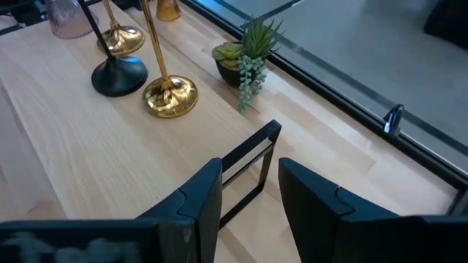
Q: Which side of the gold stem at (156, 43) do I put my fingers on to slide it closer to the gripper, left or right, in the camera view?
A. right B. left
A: B
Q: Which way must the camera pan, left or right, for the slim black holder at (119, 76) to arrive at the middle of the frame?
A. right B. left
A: B
